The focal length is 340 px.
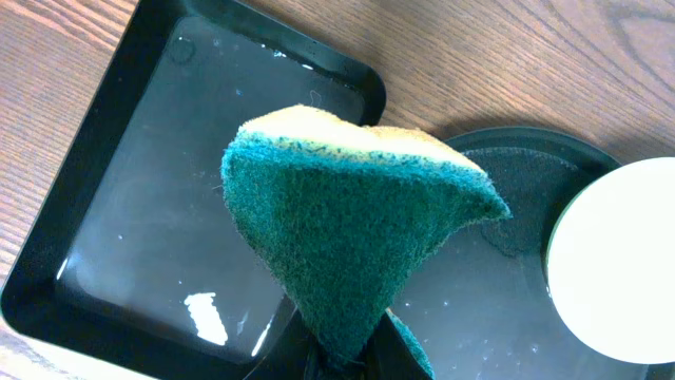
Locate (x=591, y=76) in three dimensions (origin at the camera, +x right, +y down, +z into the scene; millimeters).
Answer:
(243, -111, 329)

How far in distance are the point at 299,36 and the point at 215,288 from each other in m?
0.213

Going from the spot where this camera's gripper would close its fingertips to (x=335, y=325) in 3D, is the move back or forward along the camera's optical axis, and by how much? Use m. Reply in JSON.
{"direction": "back", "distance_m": 0.027}

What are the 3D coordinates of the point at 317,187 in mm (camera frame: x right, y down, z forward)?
(-4, -1, 61)

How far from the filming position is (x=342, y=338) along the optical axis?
0.069 metres

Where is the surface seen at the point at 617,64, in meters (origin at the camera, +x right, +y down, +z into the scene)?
(0.271, -0.123, 0.333)

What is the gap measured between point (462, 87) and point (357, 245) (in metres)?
0.289

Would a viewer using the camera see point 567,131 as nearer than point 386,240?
No

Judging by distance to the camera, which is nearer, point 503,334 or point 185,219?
point 185,219

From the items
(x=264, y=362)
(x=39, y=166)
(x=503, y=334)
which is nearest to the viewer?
(x=264, y=362)

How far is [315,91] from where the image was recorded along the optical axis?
0.291 m

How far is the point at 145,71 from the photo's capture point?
0.264m

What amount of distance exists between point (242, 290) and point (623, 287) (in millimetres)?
356

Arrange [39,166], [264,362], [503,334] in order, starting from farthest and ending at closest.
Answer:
1. [503,334]
2. [39,166]
3. [264,362]

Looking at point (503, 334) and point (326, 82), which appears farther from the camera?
point (503, 334)

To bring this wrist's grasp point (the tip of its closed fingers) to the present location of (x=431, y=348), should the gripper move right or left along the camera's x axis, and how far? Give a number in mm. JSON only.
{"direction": "right", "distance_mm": 83}

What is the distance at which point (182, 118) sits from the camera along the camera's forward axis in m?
0.276

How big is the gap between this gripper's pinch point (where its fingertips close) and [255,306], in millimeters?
215

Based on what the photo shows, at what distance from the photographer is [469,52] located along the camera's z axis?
0.310m

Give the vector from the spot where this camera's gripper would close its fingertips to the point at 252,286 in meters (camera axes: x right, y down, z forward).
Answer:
(-0.073, 0.047, 0.192)

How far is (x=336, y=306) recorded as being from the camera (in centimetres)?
6.7

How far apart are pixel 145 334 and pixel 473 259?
286mm

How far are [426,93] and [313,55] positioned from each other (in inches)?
4.14

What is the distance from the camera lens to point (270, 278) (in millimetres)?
289

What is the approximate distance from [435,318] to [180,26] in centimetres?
32.8

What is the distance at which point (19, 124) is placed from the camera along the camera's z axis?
0.852ft

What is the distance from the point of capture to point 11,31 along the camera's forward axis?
0.258 meters
